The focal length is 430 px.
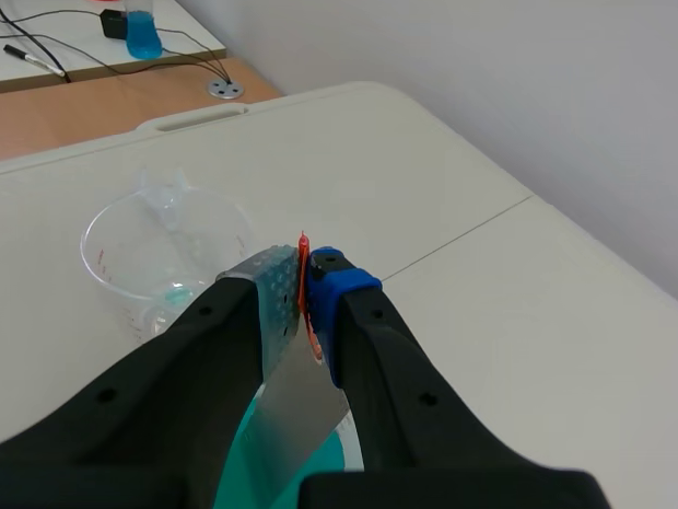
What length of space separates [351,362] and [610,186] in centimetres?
52.6

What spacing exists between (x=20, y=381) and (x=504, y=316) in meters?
0.357

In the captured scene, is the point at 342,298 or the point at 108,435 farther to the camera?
the point at 342,298

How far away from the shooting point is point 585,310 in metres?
0.392

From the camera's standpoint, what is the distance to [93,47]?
892 mm

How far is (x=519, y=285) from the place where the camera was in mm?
396

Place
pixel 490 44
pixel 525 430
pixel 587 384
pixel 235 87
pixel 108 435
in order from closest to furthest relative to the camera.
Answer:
pixel 108 435 → pixel 525 430 → pixel 587 384 → pixel 490 44 → pixel 235 87

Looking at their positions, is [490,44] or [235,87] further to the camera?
[235,87]

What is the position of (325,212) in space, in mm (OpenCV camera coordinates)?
(-13, -39, 409)

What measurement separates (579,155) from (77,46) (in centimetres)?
96.4

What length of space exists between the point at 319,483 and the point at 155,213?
0.905 ft

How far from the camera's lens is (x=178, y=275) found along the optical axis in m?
0.307

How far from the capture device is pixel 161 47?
931 mm

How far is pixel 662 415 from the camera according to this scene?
338 millimetres

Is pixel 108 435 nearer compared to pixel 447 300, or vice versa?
pixel 108 435

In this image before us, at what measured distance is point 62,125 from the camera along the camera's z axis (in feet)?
2.433

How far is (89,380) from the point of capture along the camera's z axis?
0.890ft

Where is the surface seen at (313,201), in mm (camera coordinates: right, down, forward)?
(-25, -51, 416)

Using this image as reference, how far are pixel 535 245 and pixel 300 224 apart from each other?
24.1 cm

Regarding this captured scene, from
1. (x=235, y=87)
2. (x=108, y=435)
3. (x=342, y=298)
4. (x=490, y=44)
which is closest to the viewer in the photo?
(x=108, y=435)

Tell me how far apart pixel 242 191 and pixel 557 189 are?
0.404 metres

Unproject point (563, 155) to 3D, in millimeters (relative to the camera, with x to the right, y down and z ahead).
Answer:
(281, -123, 527)

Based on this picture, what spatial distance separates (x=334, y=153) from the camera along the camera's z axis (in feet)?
1.545
